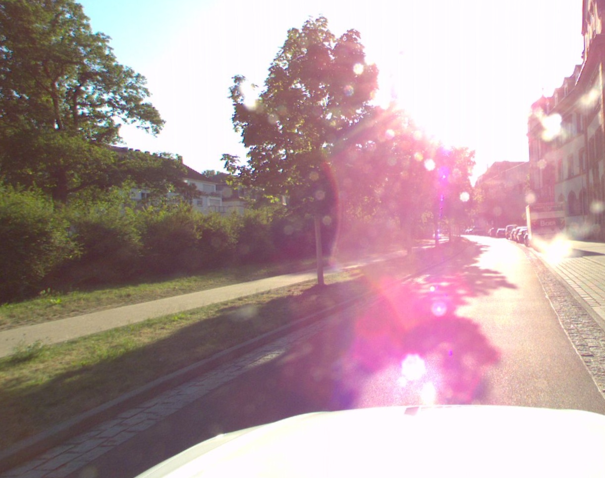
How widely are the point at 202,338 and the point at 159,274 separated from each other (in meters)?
10.4

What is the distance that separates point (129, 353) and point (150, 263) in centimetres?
1109

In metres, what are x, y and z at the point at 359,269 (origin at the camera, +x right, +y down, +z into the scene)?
(2.28, 1.15, 18.44)

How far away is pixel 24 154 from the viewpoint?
43807 mm

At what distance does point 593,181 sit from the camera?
125ft

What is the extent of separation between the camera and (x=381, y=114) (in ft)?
37.9

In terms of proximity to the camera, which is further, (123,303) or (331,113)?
(123,303)

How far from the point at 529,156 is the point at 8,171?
58.1 metres

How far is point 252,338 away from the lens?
7489 mm

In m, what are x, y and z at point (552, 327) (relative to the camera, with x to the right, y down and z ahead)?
(3.70, 1.33, 6.53)

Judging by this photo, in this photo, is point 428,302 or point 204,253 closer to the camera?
point 428,302

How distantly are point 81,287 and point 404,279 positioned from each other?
886 centimetres

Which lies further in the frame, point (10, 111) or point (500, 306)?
point (10, 111)

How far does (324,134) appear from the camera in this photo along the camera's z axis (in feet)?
38.2

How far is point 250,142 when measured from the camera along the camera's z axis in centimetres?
1245

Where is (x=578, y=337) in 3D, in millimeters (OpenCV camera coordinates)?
(3663, 1332, 5757)

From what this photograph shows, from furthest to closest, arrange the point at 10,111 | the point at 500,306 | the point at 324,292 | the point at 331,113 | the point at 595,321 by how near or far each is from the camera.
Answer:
the point at 10,111 > the point at 324,292 > the point at 331,113 > the point at 500,306 > the point at 595,321

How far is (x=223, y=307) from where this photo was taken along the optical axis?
10541 mm

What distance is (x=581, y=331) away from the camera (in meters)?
6.18

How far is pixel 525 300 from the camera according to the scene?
9.22 metres

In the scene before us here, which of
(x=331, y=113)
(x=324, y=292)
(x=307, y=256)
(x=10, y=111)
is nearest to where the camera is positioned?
(x=331, y=113)

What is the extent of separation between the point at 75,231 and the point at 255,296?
6505 mm

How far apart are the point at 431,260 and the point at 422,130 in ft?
21.1
